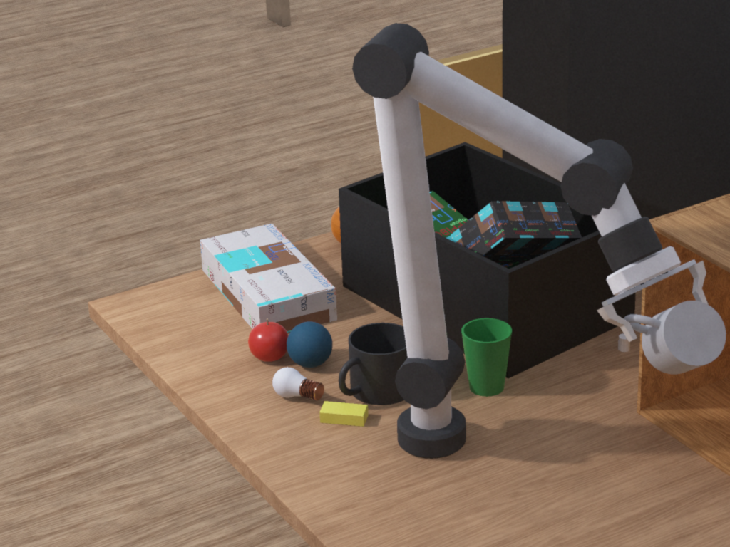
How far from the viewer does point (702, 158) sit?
2844 millimetres

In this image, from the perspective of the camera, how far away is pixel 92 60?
581.1 cm

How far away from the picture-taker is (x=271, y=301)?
8.636ft

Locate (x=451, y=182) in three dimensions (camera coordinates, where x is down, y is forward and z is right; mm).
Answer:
(-146, 2850, 140)

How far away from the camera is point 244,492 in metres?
3.577

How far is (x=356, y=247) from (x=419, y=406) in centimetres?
46.5

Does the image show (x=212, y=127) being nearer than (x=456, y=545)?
No

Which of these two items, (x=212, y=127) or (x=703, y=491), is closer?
(x=703, y=491)

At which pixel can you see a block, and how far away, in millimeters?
(343, 414), 2419 millimeters

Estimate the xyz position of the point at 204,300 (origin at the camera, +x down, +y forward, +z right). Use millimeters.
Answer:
(43, 2760, -251)

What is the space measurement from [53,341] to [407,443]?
6.470 ft

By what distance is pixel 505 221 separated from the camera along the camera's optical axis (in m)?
2.531

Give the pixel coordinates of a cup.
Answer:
[486, 355]

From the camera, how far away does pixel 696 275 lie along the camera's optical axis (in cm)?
218.0

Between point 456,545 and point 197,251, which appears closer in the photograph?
point 456,545

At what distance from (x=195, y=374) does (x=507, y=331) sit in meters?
0.458

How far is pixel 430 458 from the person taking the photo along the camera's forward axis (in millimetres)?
2346

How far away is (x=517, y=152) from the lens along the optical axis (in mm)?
2158

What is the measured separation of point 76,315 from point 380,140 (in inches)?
87.19
